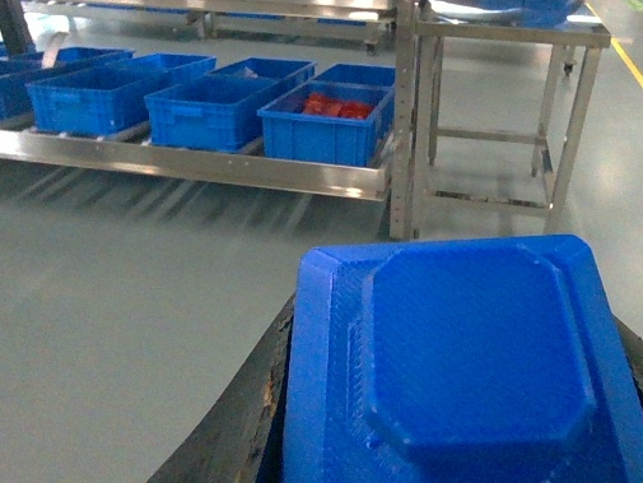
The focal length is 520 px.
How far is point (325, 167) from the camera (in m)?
1.591
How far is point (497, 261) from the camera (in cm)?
7.2
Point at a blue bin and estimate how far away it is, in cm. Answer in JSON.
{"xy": [297, 135], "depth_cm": 157.5}
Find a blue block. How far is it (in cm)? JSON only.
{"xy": [461, 361], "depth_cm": 6.5}
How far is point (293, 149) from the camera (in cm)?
159.9
